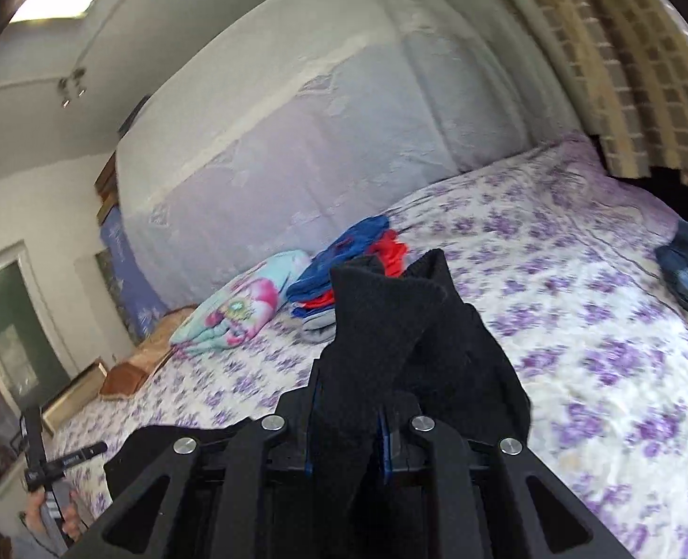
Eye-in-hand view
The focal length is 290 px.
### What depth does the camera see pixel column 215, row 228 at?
around 109cm

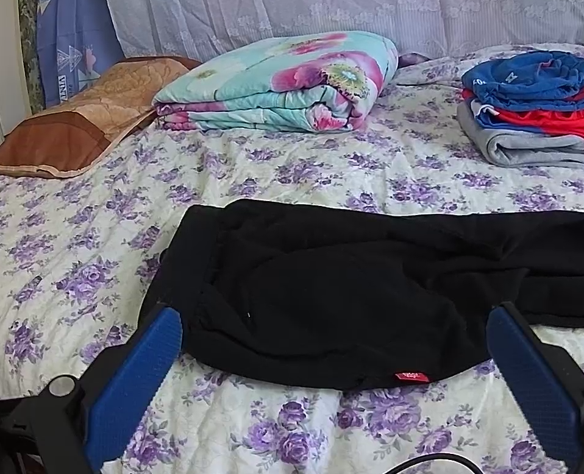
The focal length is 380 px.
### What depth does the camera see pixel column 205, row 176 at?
around 52cm

